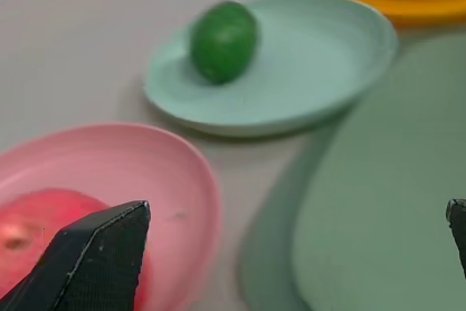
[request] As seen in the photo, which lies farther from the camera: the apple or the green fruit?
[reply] The green fruit.
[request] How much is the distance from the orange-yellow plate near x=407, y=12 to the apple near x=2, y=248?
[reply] Around 33.7 cm.
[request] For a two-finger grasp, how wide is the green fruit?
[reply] Around 5.1 cm.
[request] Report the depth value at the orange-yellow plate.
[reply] Around 36.5 cm.
